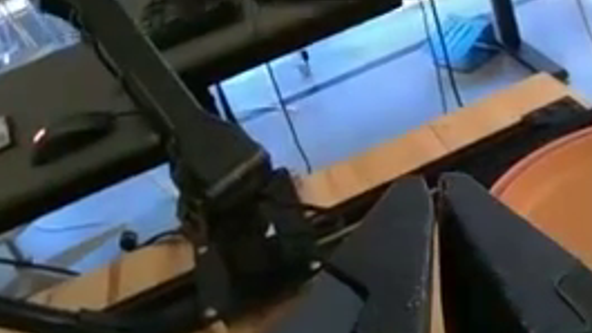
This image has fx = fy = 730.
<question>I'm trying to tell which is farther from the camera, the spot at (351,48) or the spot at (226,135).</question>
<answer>the spot at (351,48)</answer>
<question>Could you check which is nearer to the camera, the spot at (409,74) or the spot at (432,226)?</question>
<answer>the spot at (432,226)</answer>
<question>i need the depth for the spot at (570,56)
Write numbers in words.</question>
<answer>two hundred sixty-one centimetres</answer>
